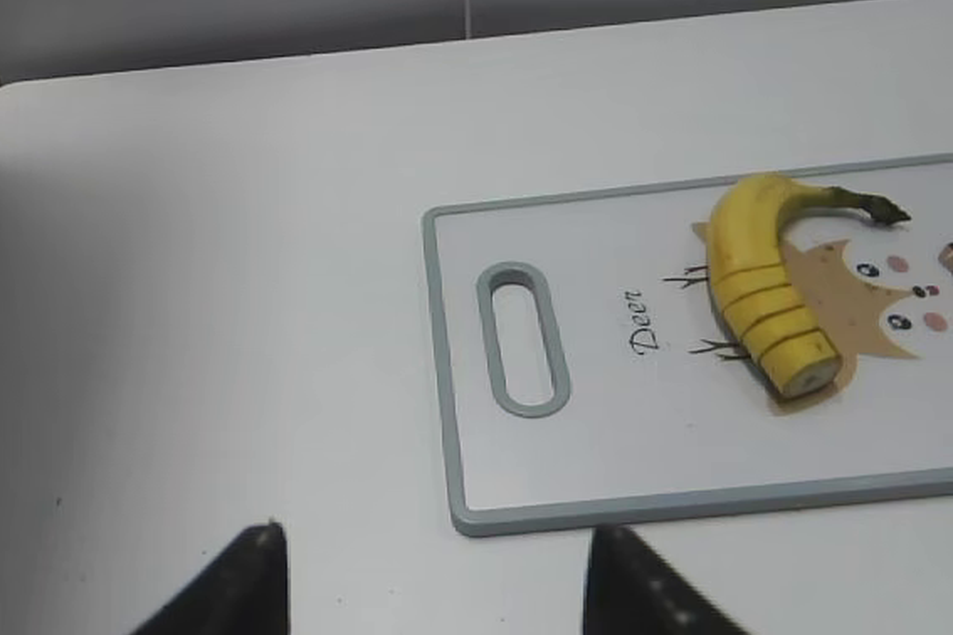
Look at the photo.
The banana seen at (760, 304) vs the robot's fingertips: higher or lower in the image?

Higher

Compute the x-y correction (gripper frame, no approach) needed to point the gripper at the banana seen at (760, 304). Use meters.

Right 0.163 meters, down 0.041 meters

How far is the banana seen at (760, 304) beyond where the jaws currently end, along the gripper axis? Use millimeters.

Around 293 millimeters

